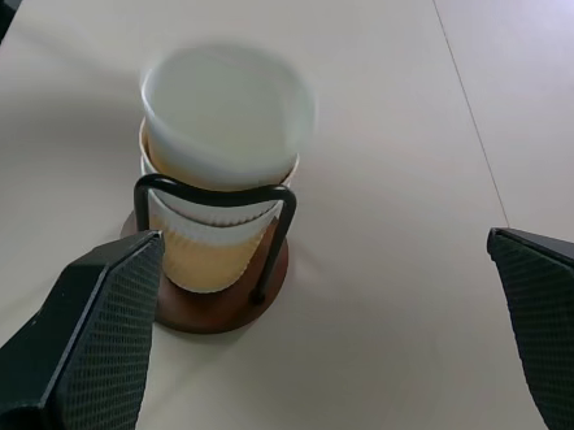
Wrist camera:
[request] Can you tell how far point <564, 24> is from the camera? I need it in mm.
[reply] 582 millimetres.
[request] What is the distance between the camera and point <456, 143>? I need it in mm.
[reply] 427 millimetres.
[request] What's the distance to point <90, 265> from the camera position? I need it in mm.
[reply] 78 millimetres.
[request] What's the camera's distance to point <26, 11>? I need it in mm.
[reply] 409 millimetres.
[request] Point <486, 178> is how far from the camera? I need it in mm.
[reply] 413 millimetres.
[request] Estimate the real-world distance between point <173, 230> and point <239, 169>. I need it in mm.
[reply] 54 millimetres.
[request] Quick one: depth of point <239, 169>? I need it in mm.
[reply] 193 millimetres.
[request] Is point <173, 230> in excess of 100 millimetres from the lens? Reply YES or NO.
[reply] YES.
